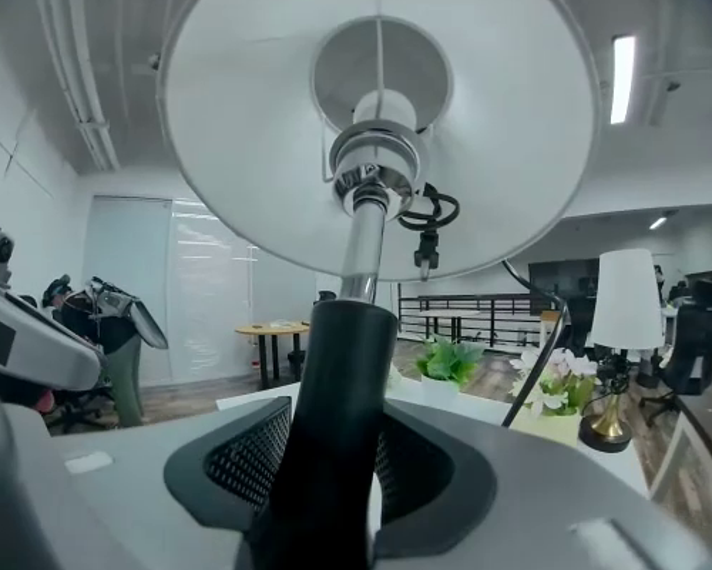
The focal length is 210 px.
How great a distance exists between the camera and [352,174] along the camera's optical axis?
0.371 ft

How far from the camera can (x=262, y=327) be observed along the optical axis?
2.260 meters

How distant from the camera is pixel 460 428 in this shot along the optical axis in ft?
0.215

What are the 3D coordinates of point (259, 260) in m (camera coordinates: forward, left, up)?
(2.916, 1.384, 0.371)

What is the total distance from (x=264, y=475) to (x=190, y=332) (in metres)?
2.937

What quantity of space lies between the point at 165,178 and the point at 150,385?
2611 millimetres

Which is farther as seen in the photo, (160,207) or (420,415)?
(160,207)

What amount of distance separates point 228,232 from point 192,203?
0.631 meters

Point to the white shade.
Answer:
[252, 93]

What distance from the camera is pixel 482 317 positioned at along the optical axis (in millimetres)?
3699

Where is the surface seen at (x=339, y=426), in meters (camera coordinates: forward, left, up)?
(0.071, 0.005, -0.053)

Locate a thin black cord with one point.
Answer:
[537, 371]

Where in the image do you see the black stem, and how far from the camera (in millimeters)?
(335, 421), 71 millimeters

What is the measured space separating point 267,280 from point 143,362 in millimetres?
1961

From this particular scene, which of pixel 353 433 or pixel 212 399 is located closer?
pixel 353 433

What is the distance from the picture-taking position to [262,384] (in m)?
2.167

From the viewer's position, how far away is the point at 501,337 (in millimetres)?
3473

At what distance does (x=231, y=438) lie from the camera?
0.055m

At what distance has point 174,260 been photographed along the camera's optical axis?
2103mm

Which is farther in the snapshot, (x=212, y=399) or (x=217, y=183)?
(x=212, y=399)
